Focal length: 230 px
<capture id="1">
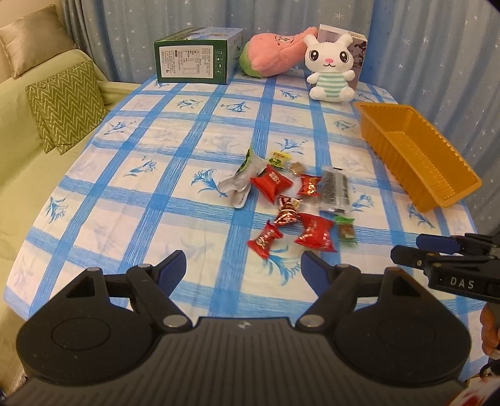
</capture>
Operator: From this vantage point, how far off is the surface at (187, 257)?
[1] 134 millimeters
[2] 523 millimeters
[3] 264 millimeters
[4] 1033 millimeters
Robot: 3
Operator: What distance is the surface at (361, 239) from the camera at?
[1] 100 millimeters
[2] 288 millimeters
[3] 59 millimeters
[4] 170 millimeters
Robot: 2
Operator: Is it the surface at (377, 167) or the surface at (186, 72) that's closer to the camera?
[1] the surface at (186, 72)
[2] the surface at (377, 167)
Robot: 2
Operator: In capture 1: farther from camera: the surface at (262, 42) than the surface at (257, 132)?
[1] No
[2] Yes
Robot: 2
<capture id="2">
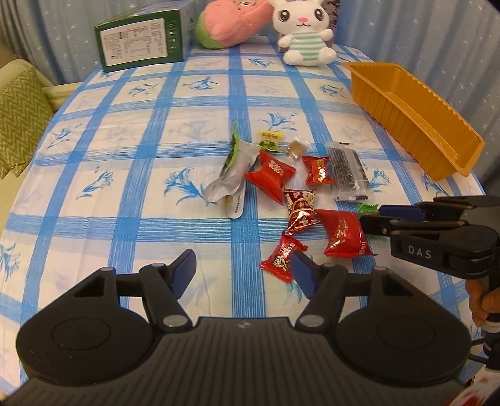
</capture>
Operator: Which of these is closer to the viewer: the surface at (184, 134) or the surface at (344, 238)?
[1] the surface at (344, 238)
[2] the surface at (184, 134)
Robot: 1
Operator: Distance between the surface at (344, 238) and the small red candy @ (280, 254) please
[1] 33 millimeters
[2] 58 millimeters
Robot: 2
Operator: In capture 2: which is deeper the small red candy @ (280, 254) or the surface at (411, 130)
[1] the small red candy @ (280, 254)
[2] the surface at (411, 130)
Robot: 2
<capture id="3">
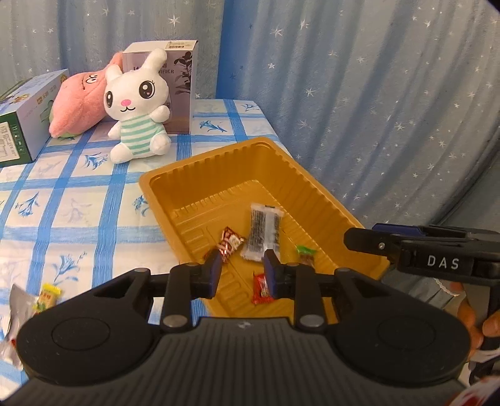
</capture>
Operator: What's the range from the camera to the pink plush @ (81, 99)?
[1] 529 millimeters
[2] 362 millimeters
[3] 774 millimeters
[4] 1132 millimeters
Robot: 2
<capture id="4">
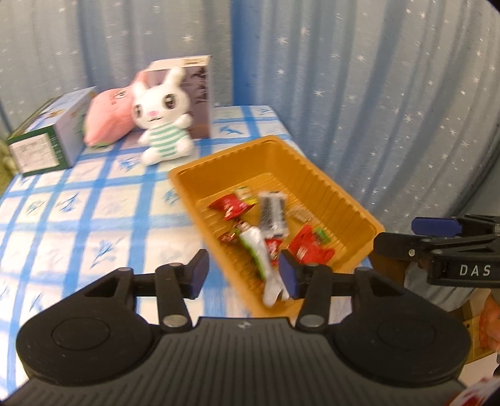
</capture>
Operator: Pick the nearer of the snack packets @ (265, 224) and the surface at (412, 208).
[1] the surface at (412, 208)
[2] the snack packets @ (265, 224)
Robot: 2
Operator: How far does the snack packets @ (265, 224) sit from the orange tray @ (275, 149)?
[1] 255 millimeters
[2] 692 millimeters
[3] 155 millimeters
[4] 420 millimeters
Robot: 3
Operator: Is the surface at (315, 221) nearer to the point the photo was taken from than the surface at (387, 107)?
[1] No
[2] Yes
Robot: 2
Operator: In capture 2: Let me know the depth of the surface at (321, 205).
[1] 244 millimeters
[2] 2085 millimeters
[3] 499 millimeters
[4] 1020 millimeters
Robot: 1
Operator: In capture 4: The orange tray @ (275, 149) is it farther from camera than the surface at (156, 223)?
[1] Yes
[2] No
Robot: 1
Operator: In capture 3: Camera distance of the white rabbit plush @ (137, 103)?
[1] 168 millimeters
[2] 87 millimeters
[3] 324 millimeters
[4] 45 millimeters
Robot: 3
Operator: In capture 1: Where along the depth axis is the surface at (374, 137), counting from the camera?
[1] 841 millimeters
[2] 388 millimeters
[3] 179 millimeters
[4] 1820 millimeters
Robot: 2
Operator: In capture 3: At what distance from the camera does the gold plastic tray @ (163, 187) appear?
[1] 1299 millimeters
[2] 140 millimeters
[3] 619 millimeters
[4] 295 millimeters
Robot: 4
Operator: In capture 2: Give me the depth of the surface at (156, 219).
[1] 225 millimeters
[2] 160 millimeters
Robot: 1
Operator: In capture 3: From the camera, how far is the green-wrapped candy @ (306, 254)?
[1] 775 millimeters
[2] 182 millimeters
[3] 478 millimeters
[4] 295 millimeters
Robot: 4
